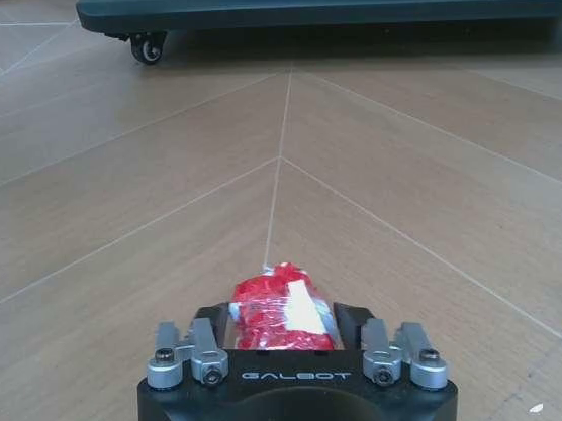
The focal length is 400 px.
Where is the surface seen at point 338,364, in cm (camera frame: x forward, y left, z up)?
(14.2, -2.1, -5.6)

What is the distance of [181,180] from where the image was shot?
0.342 meters

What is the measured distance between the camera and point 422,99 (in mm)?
434

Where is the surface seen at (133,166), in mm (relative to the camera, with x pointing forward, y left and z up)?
(359, 135, 41)

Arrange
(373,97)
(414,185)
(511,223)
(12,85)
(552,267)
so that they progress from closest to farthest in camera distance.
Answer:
1. (552,267)
2. (511,223)
3. (414,185)
4. (373,97)
5. (12,85)

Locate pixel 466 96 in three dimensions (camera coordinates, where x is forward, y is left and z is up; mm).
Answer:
(436, -198, 122)

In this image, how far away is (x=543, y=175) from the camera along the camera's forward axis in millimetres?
334

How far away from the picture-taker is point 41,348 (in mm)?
225

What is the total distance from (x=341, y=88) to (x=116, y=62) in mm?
315

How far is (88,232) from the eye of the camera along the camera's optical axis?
297 millimetres

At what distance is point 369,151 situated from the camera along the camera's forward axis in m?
0.365

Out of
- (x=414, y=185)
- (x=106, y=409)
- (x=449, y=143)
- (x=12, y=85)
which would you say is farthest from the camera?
(x=12, y=85)

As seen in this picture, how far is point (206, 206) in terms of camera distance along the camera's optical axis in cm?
31.6

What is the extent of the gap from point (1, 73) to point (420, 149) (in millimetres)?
555

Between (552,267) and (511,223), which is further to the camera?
(511,223)

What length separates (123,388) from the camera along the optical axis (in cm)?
20.7

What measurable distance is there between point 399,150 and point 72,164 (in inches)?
11.97

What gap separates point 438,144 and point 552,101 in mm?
156

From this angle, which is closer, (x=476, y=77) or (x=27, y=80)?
(x=476, y=77)

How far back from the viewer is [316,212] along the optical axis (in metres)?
0.307

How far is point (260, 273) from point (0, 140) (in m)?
0.331

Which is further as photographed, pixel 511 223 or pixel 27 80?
pixel 27 80

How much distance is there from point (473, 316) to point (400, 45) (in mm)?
420
